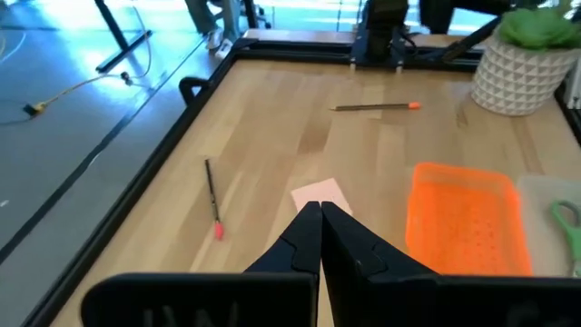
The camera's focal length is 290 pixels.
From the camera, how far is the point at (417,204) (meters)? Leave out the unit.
0.446
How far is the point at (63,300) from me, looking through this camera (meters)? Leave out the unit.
0.390
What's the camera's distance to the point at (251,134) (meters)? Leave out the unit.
0.584
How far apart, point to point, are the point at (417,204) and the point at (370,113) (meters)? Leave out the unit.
0.227
